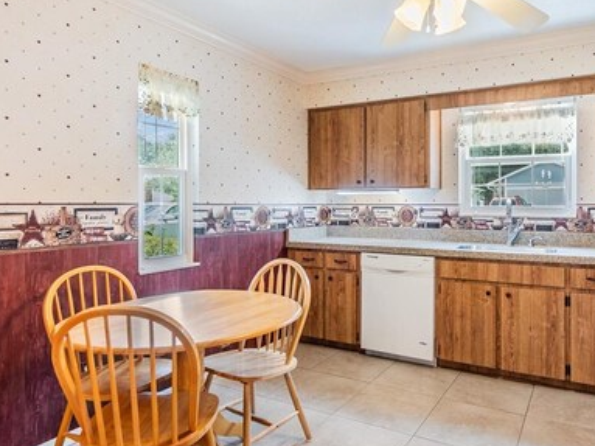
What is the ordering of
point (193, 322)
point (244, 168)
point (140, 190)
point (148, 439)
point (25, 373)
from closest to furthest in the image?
point (148, 439), point (193, 322), point (25, 373), point (140, 190), point (244, 168)

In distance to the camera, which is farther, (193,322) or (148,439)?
(193,322)

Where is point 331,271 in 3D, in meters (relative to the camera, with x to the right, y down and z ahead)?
(0.33, 0.43, 3.91)

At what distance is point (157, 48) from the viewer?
312 centimetres

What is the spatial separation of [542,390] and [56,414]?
2.95 m

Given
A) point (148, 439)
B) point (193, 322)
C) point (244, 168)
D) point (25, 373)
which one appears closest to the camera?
point (148, 439)

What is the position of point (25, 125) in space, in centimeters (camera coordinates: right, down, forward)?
(-136, -51, 250)

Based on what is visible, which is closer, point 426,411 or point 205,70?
point 426,411

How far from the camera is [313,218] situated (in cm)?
457

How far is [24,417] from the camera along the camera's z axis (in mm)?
2484

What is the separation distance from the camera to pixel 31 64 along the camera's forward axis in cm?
251

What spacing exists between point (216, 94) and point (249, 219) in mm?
1052

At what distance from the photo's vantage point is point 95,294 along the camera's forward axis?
101 inches

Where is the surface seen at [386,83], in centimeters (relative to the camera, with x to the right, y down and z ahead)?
(86, -134, 408)

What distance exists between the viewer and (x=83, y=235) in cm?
274

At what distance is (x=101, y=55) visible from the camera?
9.23 ft

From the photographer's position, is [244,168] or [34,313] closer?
[34,313]

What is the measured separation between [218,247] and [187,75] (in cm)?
130

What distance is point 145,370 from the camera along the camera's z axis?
2374mm

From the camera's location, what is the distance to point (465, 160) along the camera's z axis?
3768mm

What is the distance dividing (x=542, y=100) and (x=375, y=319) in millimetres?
2260

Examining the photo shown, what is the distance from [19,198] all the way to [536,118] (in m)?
3.51

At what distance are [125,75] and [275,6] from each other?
1053 millimetres
